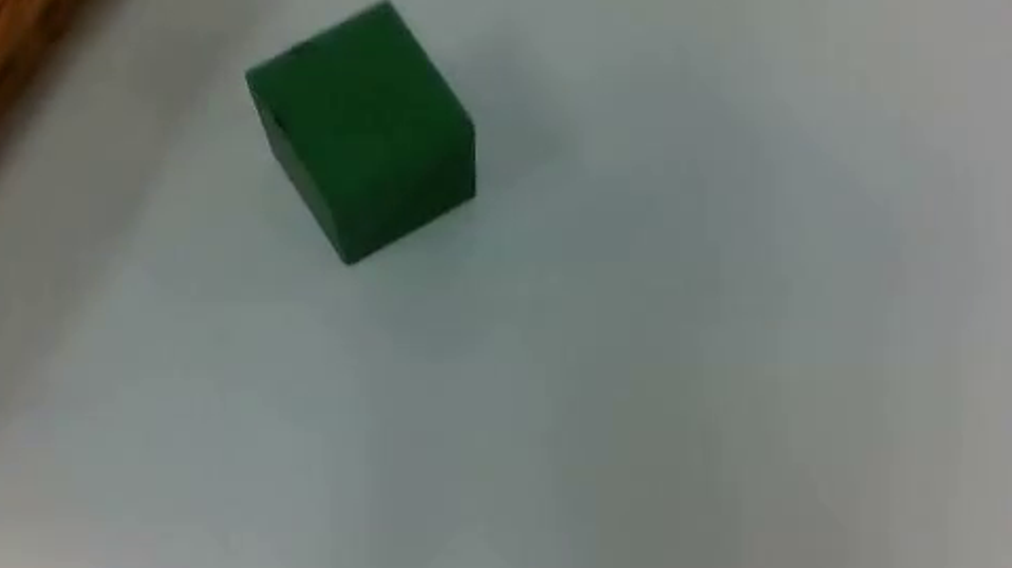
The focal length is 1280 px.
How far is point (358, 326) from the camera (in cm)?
39.9
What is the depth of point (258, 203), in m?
0.412
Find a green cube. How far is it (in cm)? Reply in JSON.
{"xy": [362, 129], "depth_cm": 36.6}
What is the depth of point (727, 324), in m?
0.397
